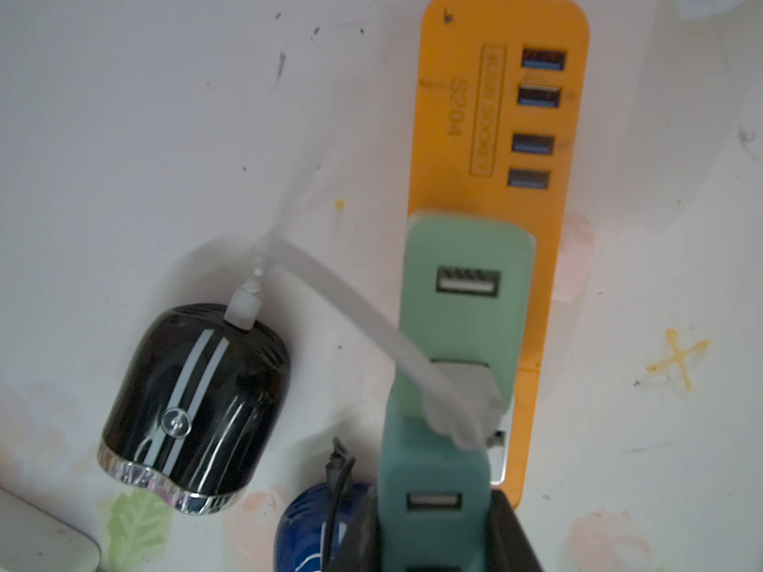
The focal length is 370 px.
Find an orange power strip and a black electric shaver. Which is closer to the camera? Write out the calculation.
Orange power strip: pixel (490, 101), depth ≈ 11.3 cm
Black electric shaver: pixel (199, 403), depth ≈ 13.9 cm
Compare the depths: 11.3 < 13.9
Answer: orange power strip
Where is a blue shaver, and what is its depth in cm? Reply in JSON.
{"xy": [307, 541], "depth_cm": 15.1}
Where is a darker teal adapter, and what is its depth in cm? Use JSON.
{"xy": [429, 501], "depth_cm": 7.7}
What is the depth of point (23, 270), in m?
0.161
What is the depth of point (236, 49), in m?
0.142
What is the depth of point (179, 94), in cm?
14.6
